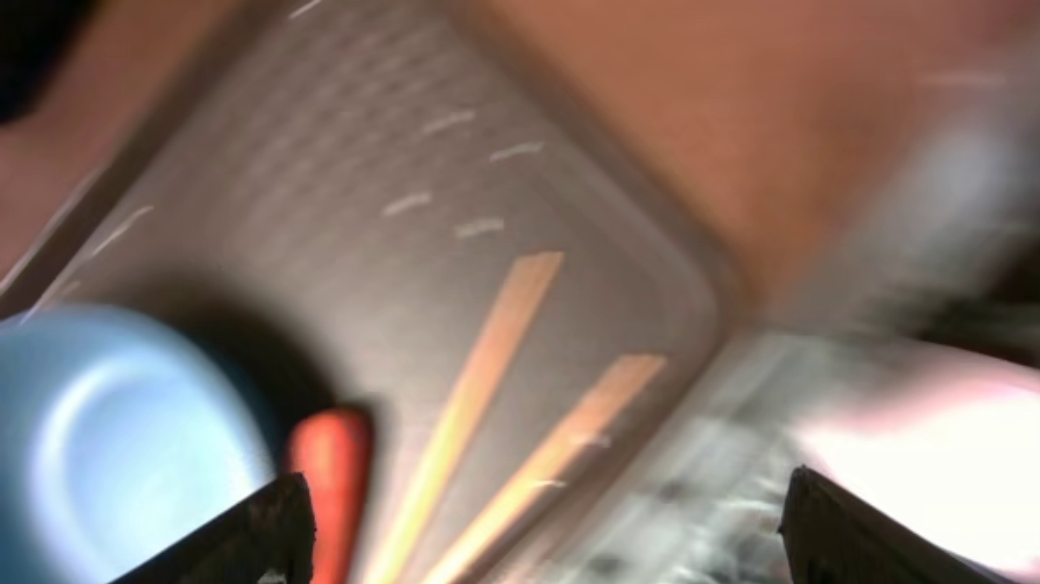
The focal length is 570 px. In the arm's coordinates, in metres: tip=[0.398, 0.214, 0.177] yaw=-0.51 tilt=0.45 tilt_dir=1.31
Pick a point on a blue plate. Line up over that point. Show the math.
Blue plate: pixel (133, 453)
Spot straight below the gripper: (600, 388)
Gap right in the picture ≈ -0.256 m
Gap up in the picture ≈ -0.044 m
Picture right, in the arm's axes = (cos(yaw), sin(yaw)) = (cos(-0.51), sin(-0.51)) = (0.873, -0.488)
Picture up, in the arm's axes = (-sin(yaw), cos(yaw)) = (0.488, 0.873)
Move = gap right × picture right + gap up × picture up = -0.256 × (0.873, -0.488) + (-0.044) × (0.488, 0.873) = (-0.245, 0.087) m
Goal = tip + move = (0.398, 0.214) + (-0.245, 0.087) = (0.153, 0.301) m
Length of the move = √((-0.245)² + 0.087²) = 0.260 m
Lined up to begin with (within 0.02 m)? 0.260 ≥ 0.02, so no
